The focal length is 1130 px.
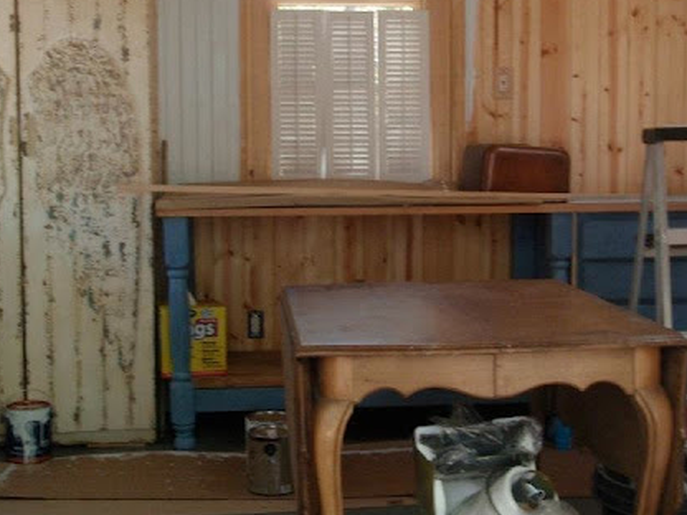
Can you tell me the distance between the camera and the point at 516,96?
5.55 meters

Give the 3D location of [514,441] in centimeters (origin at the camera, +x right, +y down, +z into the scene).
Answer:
(44, 48, 294)

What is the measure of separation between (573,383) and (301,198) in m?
2.32

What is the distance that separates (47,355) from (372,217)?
5.50 feet

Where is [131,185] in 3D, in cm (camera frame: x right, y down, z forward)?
(-90, -30, 479)

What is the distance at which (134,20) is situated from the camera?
477 centimetres

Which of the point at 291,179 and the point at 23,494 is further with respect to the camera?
the point at 291,179

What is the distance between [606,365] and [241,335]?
295 cm

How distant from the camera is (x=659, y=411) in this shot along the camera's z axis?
2798 mm

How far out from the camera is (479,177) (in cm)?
515

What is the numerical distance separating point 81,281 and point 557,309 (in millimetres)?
2382

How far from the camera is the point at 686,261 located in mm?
4992

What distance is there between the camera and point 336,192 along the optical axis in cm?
478

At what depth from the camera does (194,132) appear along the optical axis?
537 centimetres

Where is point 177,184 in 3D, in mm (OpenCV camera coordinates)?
(-784, -347, 5337)

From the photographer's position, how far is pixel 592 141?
5591 millimetres

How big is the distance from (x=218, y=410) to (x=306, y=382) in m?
2.12

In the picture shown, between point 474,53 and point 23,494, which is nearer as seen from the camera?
point 23,494

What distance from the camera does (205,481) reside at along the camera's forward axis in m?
4.43

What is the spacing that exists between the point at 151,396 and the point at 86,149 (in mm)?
1100

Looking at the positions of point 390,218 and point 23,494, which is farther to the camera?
point 390,218
